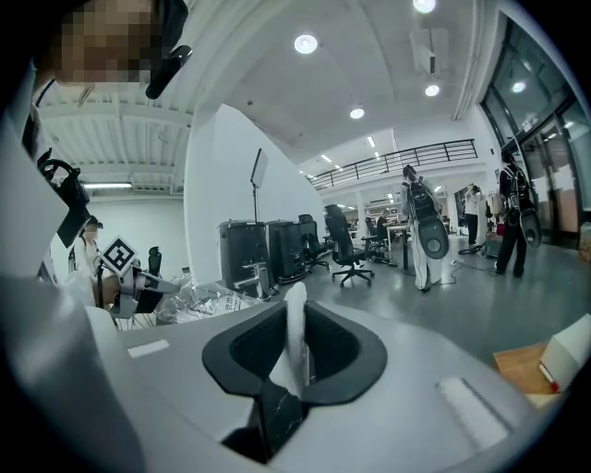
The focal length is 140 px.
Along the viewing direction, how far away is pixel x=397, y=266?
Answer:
Around 216.4 cm.
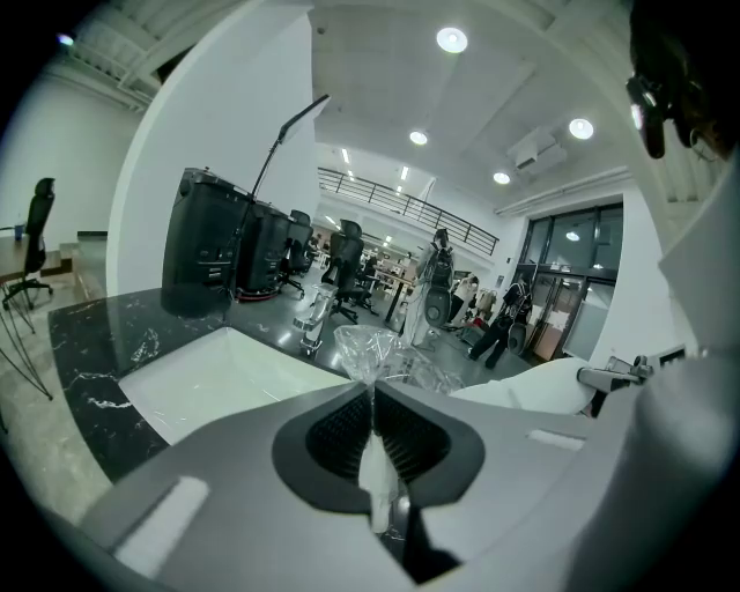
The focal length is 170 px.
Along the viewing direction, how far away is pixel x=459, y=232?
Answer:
Around 566.2 cm.
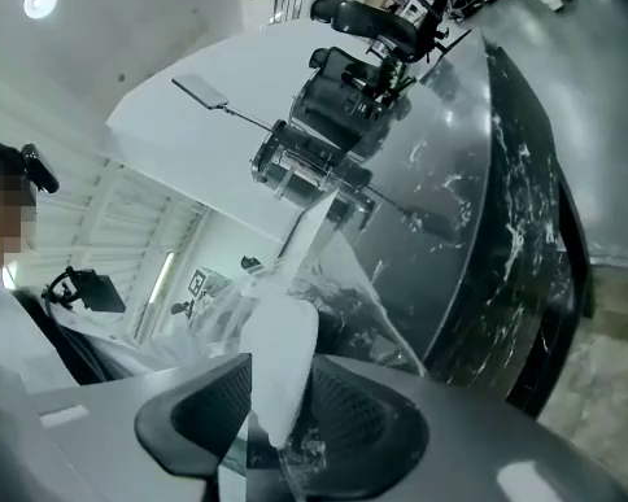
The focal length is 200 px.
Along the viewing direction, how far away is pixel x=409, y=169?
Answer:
Around 16.1 cm.
